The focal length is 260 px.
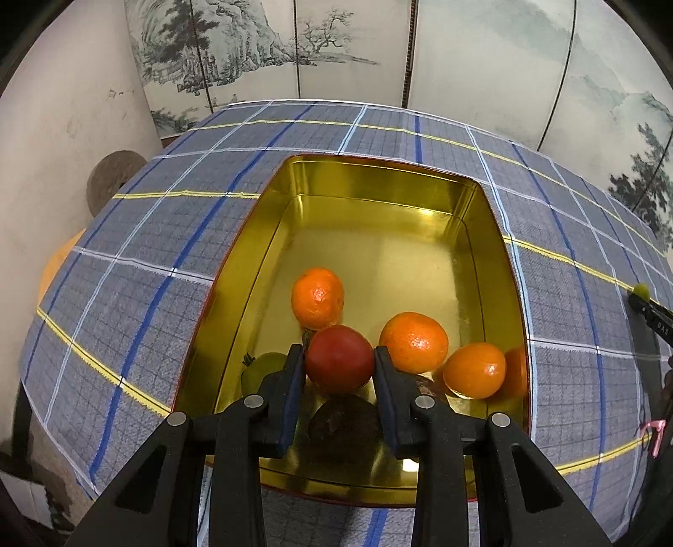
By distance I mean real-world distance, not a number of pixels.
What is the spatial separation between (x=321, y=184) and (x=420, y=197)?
0.311 ft

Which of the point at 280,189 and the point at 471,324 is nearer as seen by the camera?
the point at 471,324

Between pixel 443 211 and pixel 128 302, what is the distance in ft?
1.034

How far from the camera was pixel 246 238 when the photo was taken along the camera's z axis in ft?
0.534

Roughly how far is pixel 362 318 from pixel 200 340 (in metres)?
0.106

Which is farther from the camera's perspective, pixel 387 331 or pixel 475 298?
pixel 475 298

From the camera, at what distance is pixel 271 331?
0.170 m

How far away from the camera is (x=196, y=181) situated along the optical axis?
0.911ft

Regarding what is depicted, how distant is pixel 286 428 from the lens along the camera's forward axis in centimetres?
6.9

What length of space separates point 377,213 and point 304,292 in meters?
0.124

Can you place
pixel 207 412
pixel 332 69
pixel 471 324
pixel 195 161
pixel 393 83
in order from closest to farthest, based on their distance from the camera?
pixel 207 412 < pixel 471 324 < pixel 195 161 < pixel 393 83 < pixel 332 69

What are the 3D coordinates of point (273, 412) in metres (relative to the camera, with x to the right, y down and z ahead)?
(-0.019, 0.039, 0.070)

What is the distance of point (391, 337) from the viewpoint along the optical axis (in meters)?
0.137

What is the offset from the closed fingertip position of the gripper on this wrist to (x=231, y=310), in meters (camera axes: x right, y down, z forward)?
(-0.067, -0.018, 0.024)

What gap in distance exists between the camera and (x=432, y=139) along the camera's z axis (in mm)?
343

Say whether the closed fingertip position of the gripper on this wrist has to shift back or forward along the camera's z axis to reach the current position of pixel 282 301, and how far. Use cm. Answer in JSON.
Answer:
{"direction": "forward", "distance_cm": 5.2}

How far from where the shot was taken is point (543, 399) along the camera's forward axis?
135 mm

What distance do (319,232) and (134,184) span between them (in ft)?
1.100

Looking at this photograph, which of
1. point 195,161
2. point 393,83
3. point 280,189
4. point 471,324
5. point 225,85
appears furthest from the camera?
point 225,85

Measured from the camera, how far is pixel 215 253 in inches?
8.26

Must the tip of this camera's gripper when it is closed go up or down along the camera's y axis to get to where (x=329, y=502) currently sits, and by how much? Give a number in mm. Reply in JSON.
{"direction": "down", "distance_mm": 54}

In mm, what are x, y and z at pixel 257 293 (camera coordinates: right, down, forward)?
(-59, 7, 184)

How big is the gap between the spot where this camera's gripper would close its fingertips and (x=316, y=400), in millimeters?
40

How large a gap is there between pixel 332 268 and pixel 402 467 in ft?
0.489

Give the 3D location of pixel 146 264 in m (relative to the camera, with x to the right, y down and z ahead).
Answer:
(-0.190, -0.020, 0.205)

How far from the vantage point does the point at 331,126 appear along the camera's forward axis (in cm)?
35.8

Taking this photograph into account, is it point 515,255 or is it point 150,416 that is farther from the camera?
point 515,255
